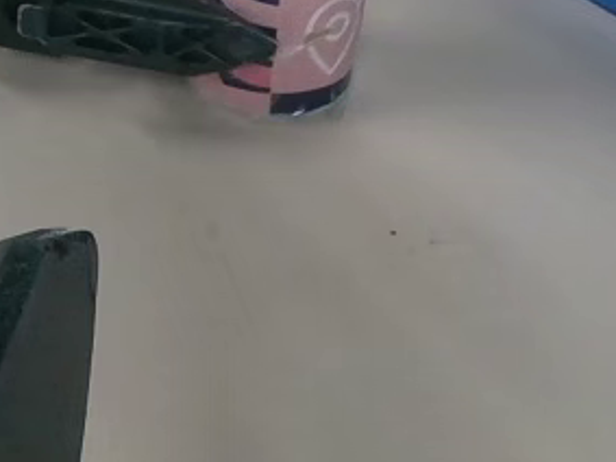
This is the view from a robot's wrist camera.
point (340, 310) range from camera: 24.7 cm
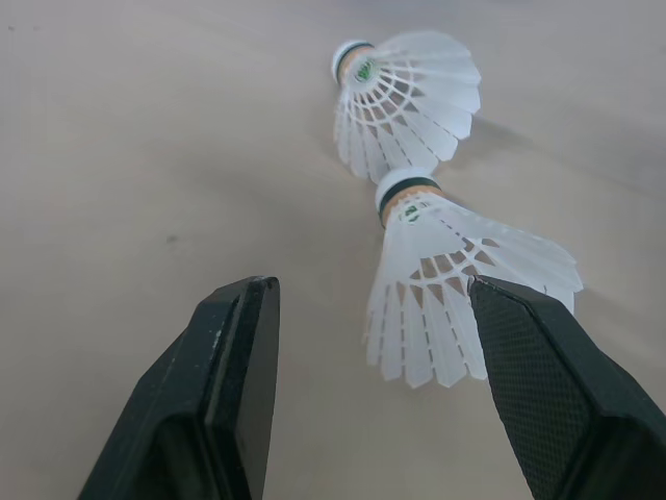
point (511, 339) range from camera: 7.9 cm
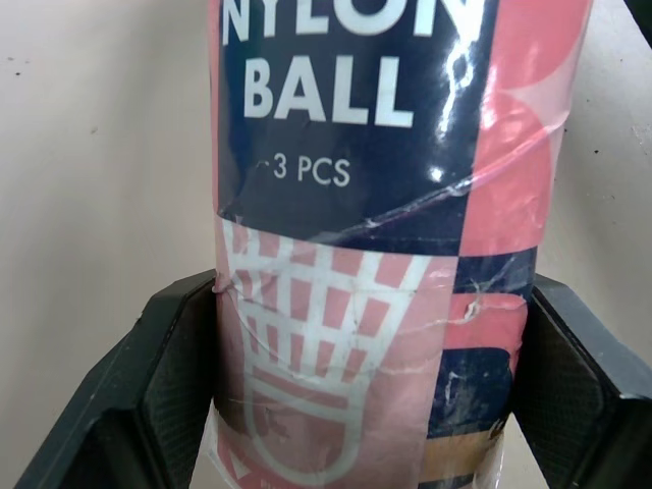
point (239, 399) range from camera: 7.2 cm
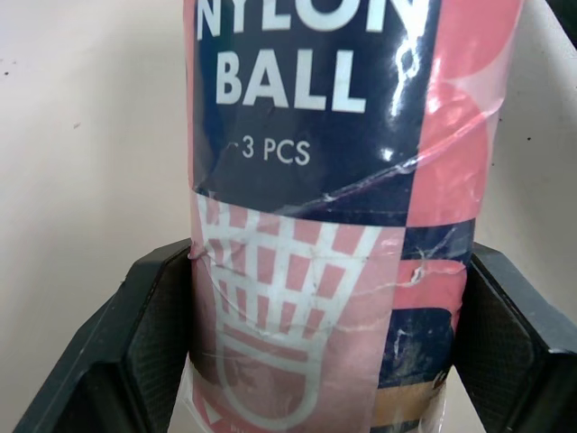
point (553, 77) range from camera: 19.4 cm
